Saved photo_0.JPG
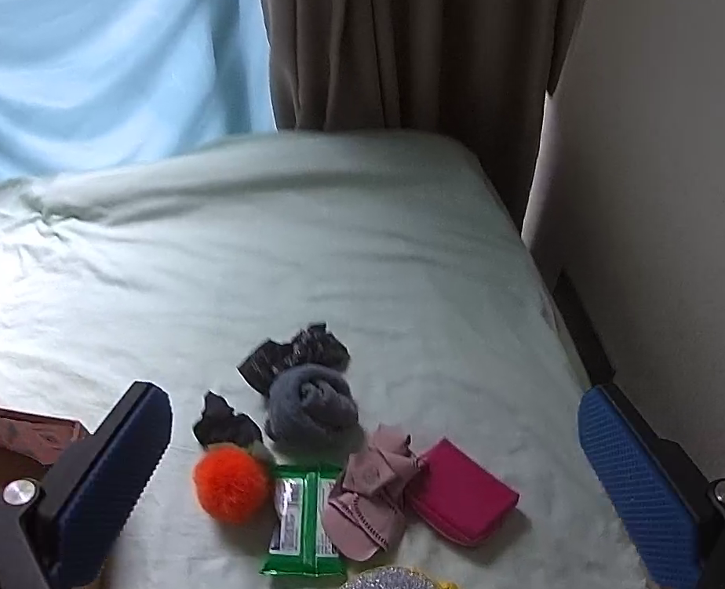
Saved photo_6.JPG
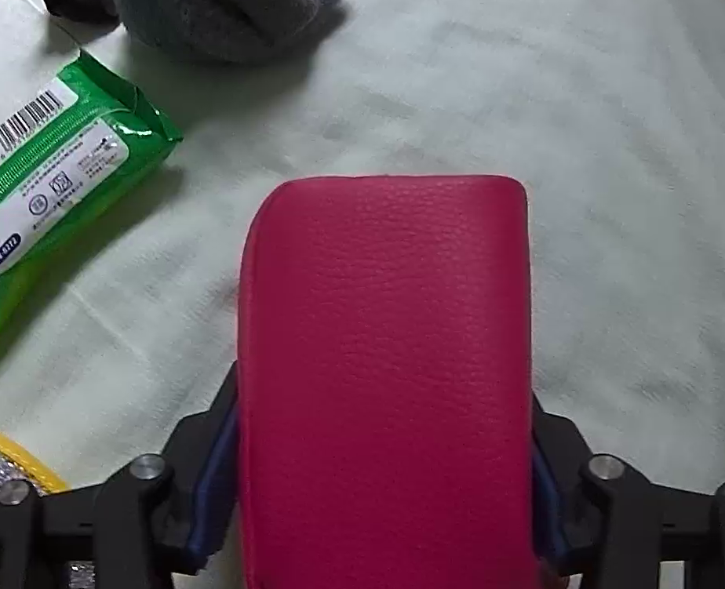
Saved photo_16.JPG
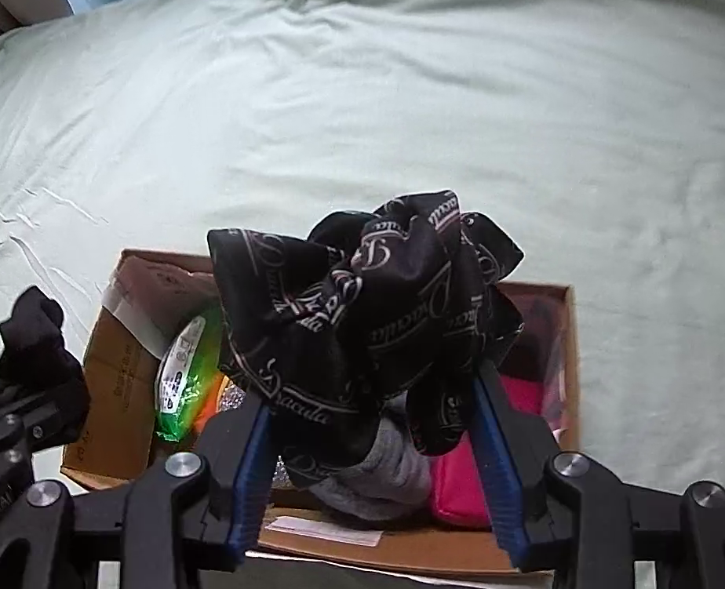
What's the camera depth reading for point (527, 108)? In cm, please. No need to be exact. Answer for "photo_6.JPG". 15 centimetres
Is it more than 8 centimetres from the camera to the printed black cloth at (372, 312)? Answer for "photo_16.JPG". Yep
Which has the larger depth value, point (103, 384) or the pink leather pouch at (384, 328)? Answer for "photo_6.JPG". Point (103, 384)
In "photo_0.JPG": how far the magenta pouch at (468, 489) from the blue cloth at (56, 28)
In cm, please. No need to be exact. 112 centimetres
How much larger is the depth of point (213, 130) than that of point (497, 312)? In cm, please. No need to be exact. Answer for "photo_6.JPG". 6 centimetres
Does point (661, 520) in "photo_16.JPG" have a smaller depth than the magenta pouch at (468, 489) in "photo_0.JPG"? Yep
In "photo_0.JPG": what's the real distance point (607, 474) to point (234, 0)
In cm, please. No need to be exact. 101 centimetres
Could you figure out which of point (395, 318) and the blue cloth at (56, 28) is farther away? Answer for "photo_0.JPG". The blue cloth at (56, 28)
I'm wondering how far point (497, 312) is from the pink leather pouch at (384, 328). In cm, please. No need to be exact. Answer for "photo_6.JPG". 2 centimetres
